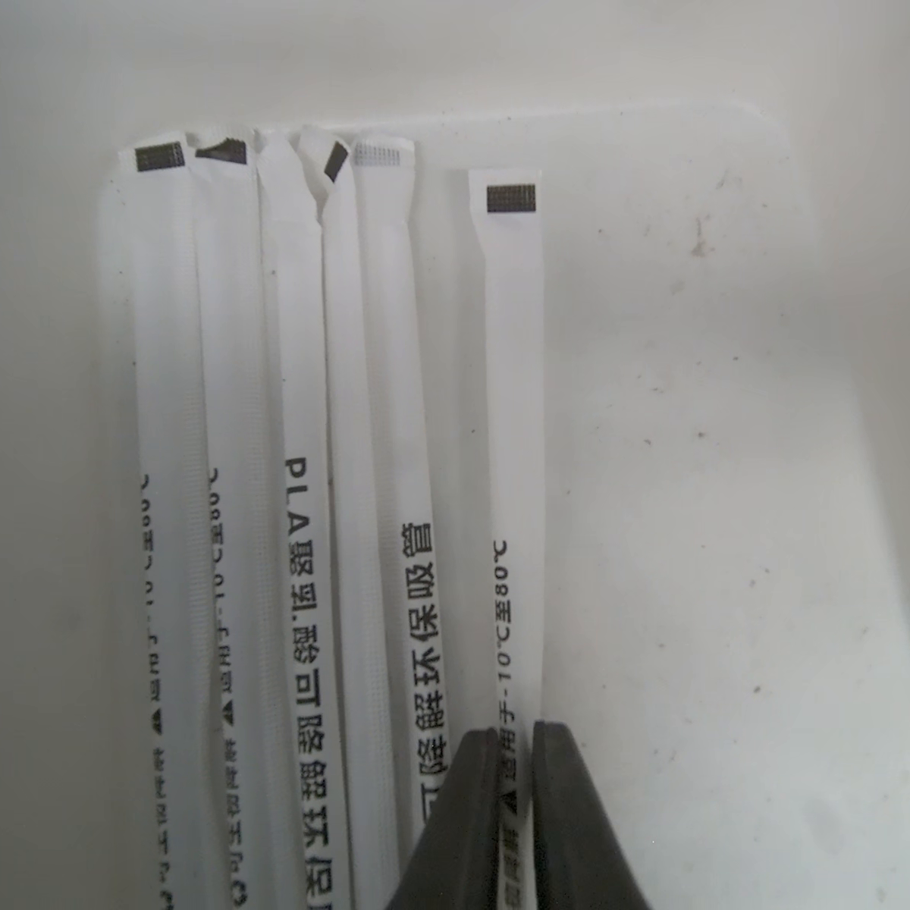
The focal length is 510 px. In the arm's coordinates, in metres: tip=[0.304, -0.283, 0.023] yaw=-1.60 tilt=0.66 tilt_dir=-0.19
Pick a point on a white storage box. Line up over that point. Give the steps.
White storage box: pixel (860, 684)
Where the gripper would land: (506, 747)
Offset right in the picture ≈ 0.077 m
Offset up in the picture ≈ 0.006 m
Picture right, in the arm's axes = (cos(yaw), sin(yaw)) = (cos(-1.60), sin(-1.60)) = (-0.029, -1.000)
Picture up, in the arm's axes = (-sin(yaw), cos(yaw)) = (1.000, -0.029)
Move = offset right × picture right + offset up × picture up = 0.077 × (-0.029, -1.000) + 0.006 × (1.000, -0.029) = (0.004, -0.077) m
Target = tip + move = (0.304, -0.283) + (0.004, -0.077) = (0.308, -0.360) m
Distance to move = √(0.004² + (-0.077)²) = 0.077 m
Lined up to begin with (within 0.02 m)? 0.077 ≥ 0.02, so no
